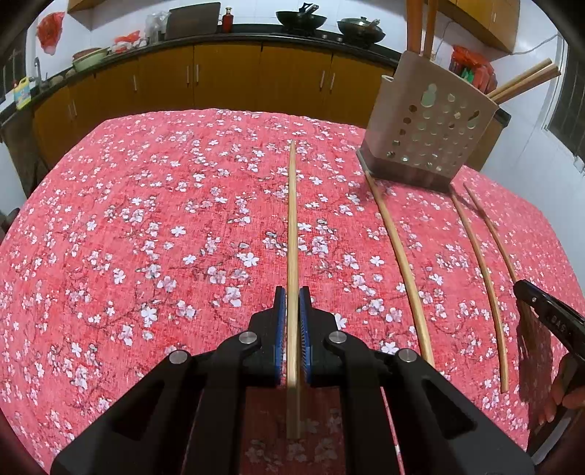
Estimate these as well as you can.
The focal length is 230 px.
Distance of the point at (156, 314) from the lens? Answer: About 0.109 m.
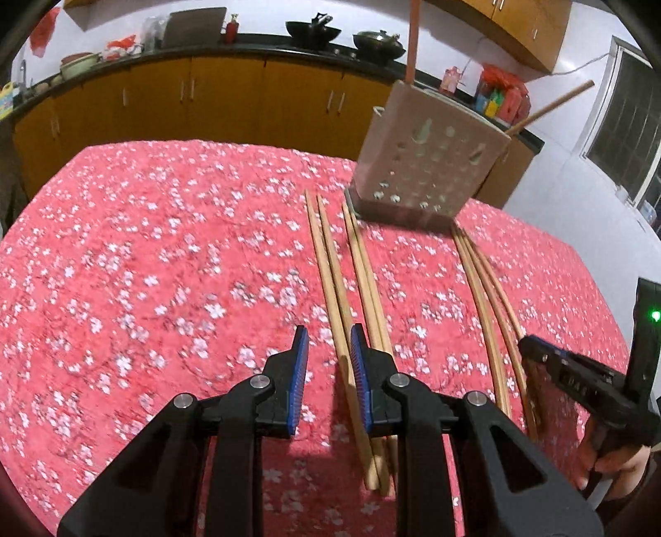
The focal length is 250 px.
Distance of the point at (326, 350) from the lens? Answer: About 0.157 m.
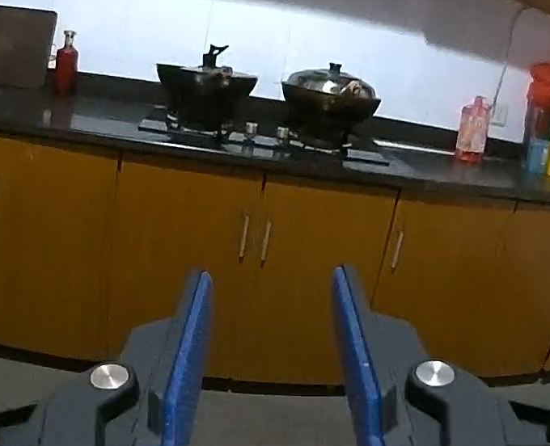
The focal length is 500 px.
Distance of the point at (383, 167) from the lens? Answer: About 1.401 m.
